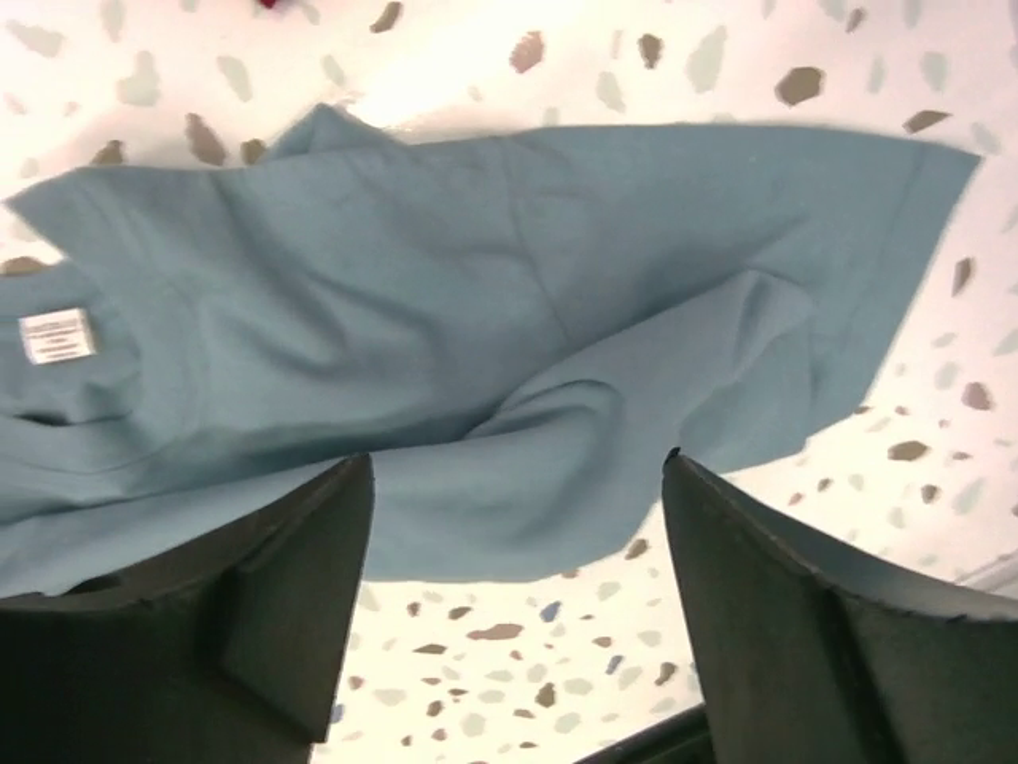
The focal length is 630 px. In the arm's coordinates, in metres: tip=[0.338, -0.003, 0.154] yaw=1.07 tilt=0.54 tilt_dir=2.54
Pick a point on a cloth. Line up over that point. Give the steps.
Cloth: pixel (514, 317)
Spot straight below the gripper: (499, 324)
Error right in the image ≈ 0.006 m
Error up in the image ≈ 0.003 m
Image right, in the arm's axes = (cos(yaw), sin(yaw)) = (cos(1.07), sin(1.07)) = (0.480, 0.877)
Image up, in the arm's axes = (-sin(yaw), cos(yaw)) = (-0.877, 0.480)
Move = error right × image right + error up × image up = 0.006 × (0.480, 0.877) + 0.003 × (-0.877, 0.480) = (0.000, 0.007) m
Goal = tip + move = (0.338, -0.003) + (0.000, 0.007) = (0.338, 0.004) m
Length of the move = √(0.000² + 0.007²) = 0.007 m
Already lined up (within 0.02 m)? 0.007 < 0.02, so yes
